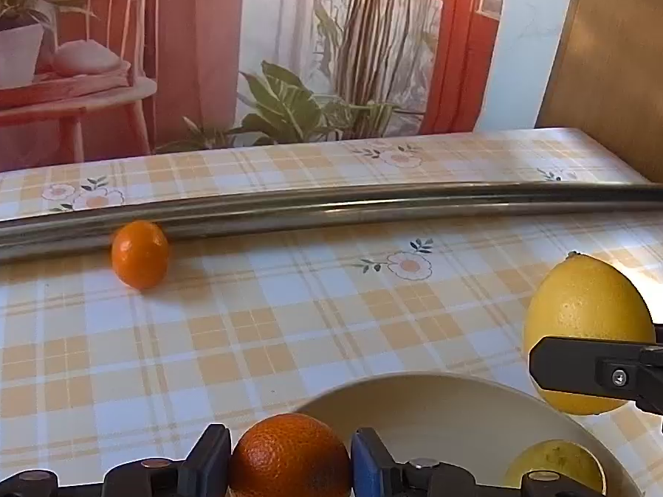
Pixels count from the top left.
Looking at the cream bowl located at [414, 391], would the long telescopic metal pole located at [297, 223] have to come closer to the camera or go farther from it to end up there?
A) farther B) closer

B

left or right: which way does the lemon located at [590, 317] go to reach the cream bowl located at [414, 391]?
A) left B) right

A

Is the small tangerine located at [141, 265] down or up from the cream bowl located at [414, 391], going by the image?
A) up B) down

A

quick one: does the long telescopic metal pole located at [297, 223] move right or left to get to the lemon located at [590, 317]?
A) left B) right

B

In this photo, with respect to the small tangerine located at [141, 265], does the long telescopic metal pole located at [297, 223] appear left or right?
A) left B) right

B

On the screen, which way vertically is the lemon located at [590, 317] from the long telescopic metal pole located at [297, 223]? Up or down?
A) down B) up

A

